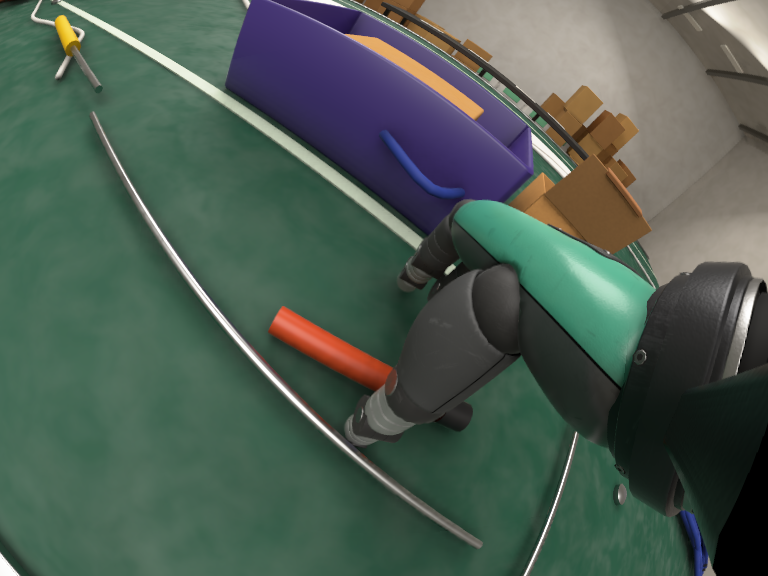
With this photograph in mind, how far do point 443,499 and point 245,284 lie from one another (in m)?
0.209

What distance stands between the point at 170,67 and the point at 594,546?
31.75 inches

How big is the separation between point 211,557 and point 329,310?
184 mm

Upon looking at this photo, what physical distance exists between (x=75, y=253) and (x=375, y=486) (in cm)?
25.8

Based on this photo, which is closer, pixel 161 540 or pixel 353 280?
pixel 161 540

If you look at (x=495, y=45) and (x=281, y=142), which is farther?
(x=495, y=45)

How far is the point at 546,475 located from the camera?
0.796 feet

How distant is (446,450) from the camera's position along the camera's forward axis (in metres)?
0.211

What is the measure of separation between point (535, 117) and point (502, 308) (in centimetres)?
416.0

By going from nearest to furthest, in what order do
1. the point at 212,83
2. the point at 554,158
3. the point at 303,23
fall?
the point at 303,23, the point at 212,83, the point at 554,158

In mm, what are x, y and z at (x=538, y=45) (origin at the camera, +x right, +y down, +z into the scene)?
(2891, -4537, 4107)

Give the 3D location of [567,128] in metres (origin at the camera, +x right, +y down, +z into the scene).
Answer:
(2.764, -2.402, 3.725)

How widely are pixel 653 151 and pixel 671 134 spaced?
1.933 feet

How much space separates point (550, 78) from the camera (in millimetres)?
4428

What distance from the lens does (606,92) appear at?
405.1cm

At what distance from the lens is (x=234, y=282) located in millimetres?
199

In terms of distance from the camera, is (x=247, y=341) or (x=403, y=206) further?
(x=403, y=206)

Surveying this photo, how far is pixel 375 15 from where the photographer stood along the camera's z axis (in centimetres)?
133.0

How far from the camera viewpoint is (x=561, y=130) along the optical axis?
8.684 ft

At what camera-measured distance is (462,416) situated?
8.11 inches

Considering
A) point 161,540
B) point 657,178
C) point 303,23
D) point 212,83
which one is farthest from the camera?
point 657,178

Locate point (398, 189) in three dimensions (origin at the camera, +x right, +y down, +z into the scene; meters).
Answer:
(0.015, -0.101, 0.309)

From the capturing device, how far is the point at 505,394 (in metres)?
0.271
